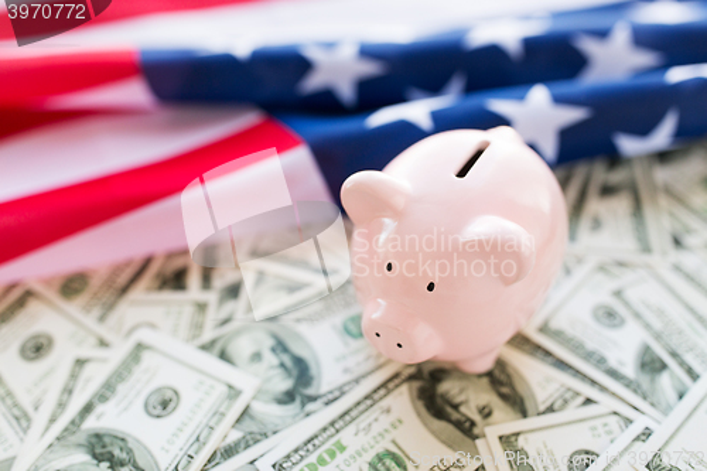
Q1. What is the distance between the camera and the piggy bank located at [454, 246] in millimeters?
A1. Close to 274 mm.

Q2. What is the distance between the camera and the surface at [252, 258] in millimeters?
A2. Close to 393 mm.

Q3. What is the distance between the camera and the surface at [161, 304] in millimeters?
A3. Close to 377 mm.

